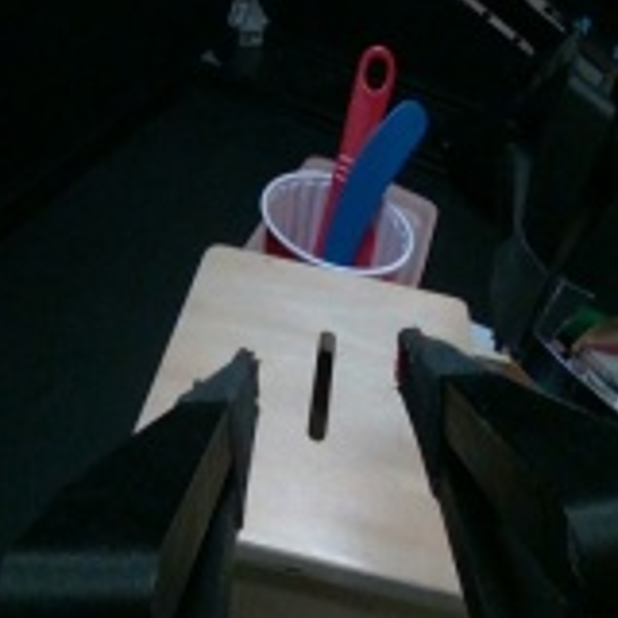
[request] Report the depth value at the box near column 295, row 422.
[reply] Approx. 26.1 centimetres.
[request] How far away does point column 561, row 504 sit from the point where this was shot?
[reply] Approx. 7.6 centimetres.
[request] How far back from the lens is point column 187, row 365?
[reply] Approx. 27.4 centimetres.
